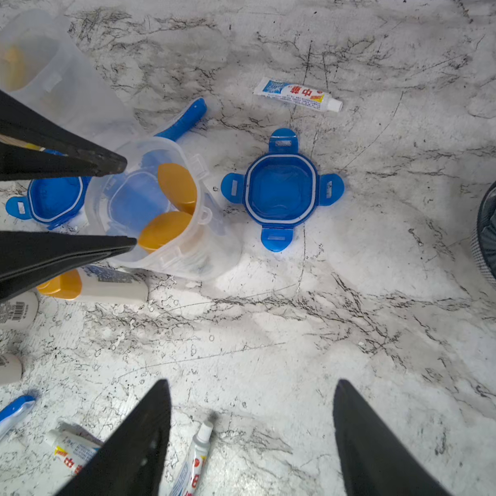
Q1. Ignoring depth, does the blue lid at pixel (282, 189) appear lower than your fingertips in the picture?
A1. No.

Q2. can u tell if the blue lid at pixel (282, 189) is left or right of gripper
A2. My answer: right.

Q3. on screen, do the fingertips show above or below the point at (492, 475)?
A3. In the shot, the fingertips are above the point at (492, 475).

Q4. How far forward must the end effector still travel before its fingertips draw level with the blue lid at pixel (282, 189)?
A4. 24.2 cm in the pointing direction.

